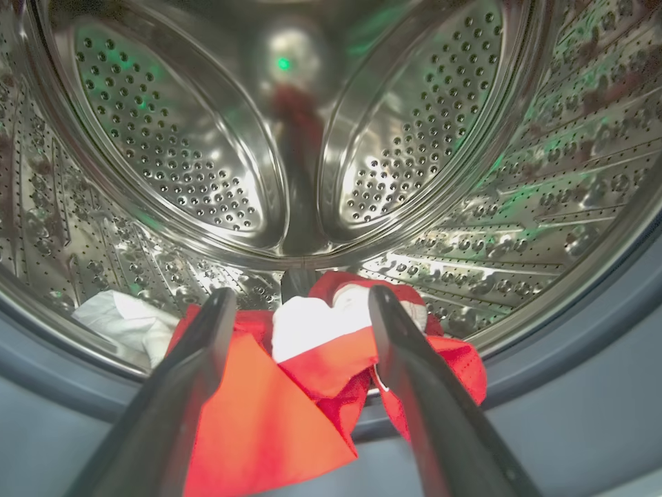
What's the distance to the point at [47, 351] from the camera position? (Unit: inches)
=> approx. 6.4 inches
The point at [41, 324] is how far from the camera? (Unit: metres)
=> approx. 0.167 metres
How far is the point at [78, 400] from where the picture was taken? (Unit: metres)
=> approx. 0.157 metres
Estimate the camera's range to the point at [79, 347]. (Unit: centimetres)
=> approx. 17.2 centimetres
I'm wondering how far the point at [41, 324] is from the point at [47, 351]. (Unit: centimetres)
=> approx. 1.6 centimetres
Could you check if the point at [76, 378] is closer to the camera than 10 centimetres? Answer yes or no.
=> no
